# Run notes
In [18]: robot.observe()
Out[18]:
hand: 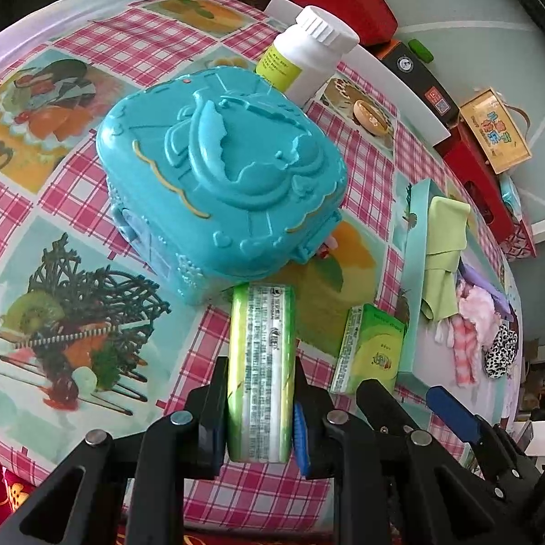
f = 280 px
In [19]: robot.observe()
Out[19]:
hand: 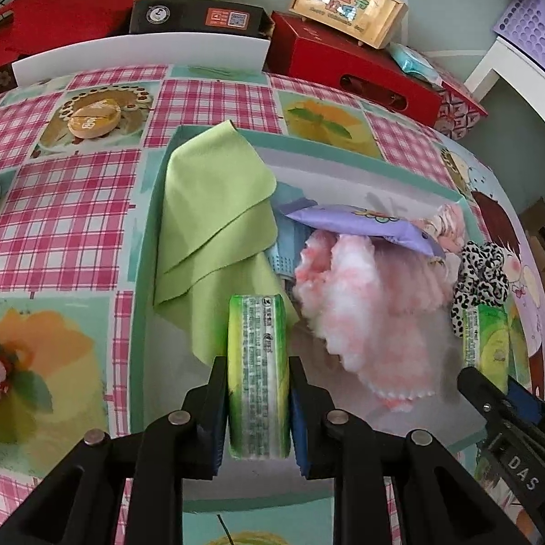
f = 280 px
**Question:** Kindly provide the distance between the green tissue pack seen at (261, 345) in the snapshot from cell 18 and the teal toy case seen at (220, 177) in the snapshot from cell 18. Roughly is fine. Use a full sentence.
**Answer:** The estimated distance from the teal toy case seen at (220, 177) in the snapshot from cell 18 to the green tissue pack seen at (261, 345) in the snapshot from cell 18 is 5 centimetres.

